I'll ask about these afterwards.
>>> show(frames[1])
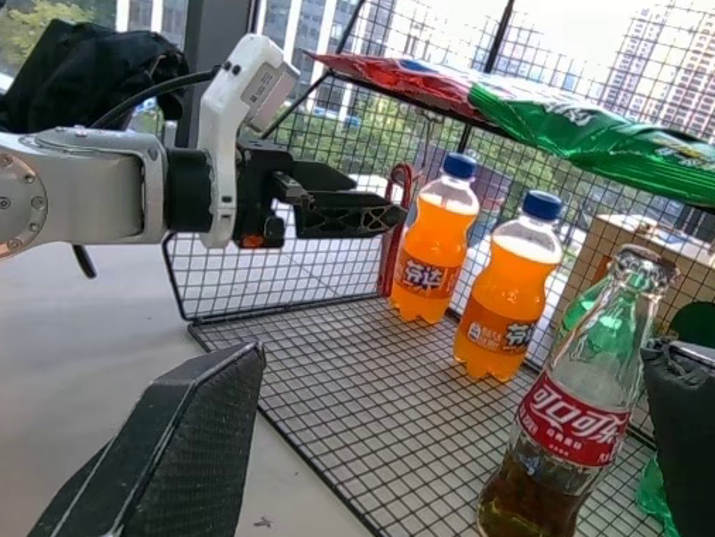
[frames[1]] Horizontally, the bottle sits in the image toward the right.
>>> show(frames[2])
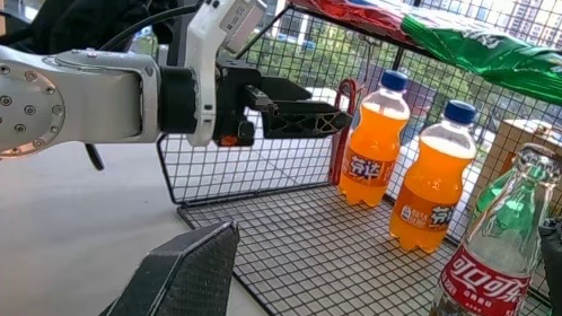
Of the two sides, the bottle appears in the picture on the right.
